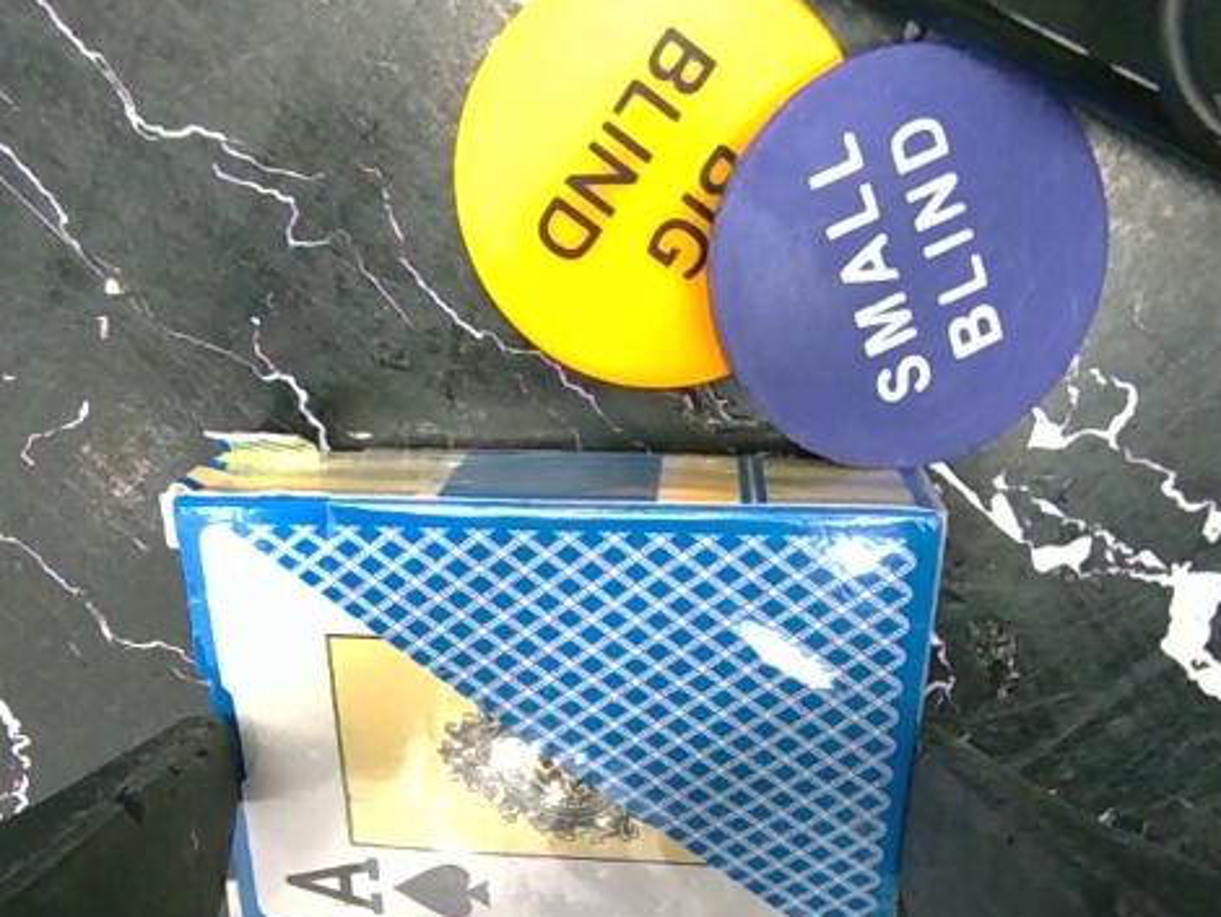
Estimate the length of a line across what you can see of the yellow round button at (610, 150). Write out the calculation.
Physical size: about 3.1 cm
Endpoints: (469, 100), (721, 191)
Size in the image = sqrt((721 - 469)^2 + (191 - 100)^2) = 268 px
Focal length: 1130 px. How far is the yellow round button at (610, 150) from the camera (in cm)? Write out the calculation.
Distance = focal length * physical size / size in the image = 1130 * 3.1 / 268 = 13.1 cm
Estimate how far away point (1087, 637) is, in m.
0.155
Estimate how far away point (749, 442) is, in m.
0.147
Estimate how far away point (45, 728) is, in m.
0.171
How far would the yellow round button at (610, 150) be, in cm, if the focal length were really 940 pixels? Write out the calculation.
Distance = focal length * physical size / size in the image = 940 * 3.1 / 268 = 10.9 cm
